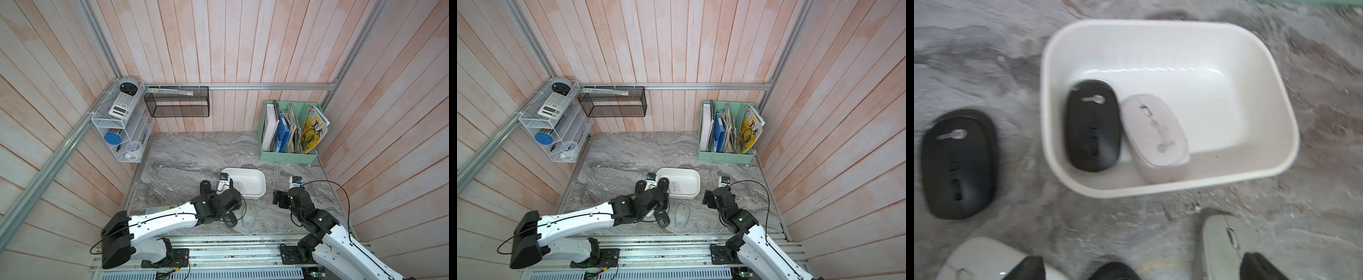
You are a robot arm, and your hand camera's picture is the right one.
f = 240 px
depth from camera for the loose white mouse at (974, 278)
I need it in inches. Approximately 8.2 inches.
What's the depth to the spot at pixel (1090, 104), in inches? Approximately 9.4 inches.
Give an estimate of the distance between the spot at pixel (1030, 78) and the loose white mouse at (974, 278). I need it in inches. Approximately 7.3 inches.
i need the depth for the spot at pixel (1306, 150)
I need it in inches. Approximately 12.1 inches.
The spot at pixel (1145, 184) — depth, in inches? Approximately 10.1 inches.
